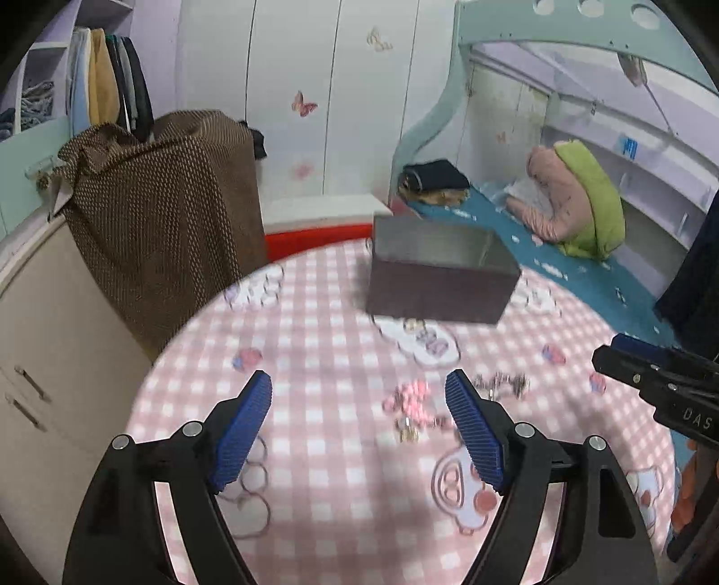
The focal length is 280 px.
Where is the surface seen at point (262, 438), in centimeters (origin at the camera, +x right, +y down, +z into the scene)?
(-6.9, 9.6, 17.1)

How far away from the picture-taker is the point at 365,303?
0.939 ft

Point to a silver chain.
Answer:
(501, 383)

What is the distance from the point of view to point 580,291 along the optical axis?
0.87m

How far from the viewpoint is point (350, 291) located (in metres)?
0.30

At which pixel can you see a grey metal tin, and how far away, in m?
(443, 275), 0.236 m

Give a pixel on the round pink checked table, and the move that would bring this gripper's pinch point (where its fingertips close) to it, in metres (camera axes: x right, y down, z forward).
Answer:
(324, 486), offset (-0.023, 0.084, 0.019)

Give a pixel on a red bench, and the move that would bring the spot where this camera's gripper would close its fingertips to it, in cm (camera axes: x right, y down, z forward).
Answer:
[315,232], offset (-19.5, -33.2, 103.5)

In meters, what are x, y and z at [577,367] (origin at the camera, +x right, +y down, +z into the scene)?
(0.237, 0.072, 0.230)

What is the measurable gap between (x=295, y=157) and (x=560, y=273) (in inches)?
53.18

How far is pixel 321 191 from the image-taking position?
55.68 inches

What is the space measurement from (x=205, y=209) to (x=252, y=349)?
1.622 feet

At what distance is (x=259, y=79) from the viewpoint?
92.1cm

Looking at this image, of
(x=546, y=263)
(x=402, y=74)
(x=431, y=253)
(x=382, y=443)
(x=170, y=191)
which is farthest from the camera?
(x=402, y=74)

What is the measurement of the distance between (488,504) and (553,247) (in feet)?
4.58

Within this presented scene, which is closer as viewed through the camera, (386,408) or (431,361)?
(386,408)

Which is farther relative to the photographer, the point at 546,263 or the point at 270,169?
the point at 270,169

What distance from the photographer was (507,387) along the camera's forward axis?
8.44 inches

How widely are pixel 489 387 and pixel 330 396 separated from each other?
0.13 m

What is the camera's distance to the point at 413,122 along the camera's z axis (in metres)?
1.28

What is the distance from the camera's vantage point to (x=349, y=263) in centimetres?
34.0
